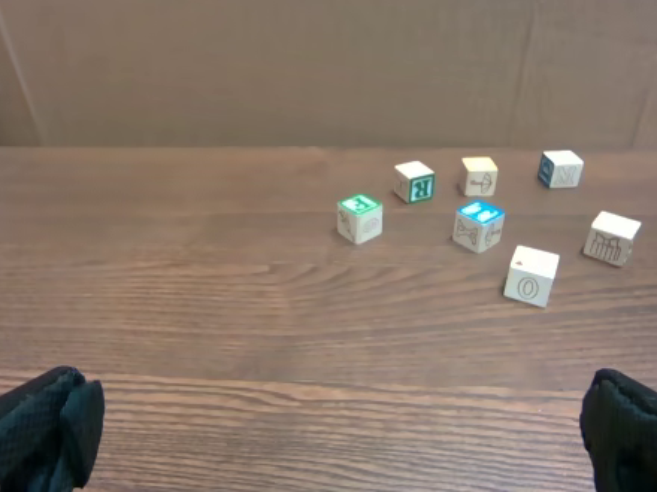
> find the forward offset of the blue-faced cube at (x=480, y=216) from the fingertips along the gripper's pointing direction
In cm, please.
29.4
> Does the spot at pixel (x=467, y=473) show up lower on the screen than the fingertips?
Yes
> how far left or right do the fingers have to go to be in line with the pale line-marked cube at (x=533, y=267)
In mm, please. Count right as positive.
149
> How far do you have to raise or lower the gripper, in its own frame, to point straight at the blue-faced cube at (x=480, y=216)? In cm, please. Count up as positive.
-9.9
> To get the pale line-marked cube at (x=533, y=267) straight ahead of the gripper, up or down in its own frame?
down
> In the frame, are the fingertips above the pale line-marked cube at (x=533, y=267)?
No
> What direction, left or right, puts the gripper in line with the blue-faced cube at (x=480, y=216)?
right
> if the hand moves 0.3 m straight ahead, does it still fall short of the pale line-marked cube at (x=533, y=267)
No
